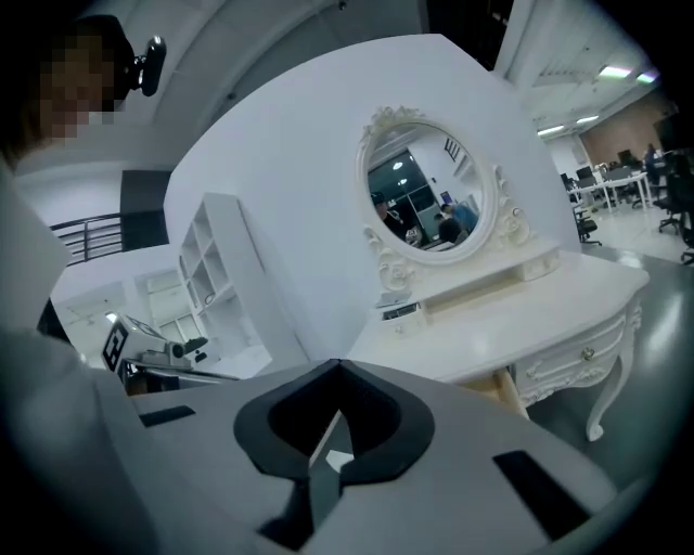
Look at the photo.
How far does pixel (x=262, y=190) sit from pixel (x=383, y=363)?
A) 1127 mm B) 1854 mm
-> A) 1127 mm
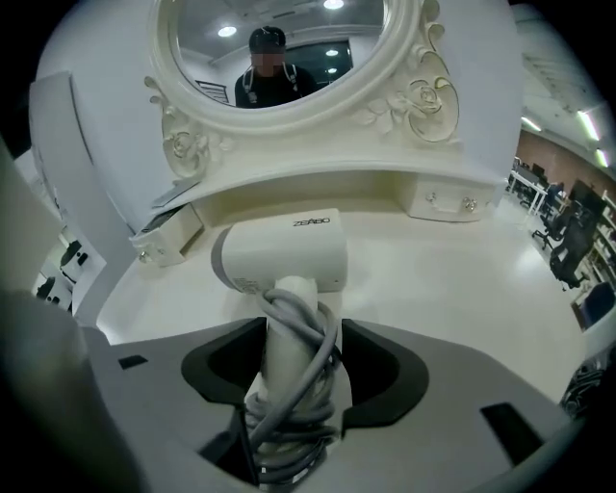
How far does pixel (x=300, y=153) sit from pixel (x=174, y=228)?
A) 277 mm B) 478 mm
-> A) 277 mm
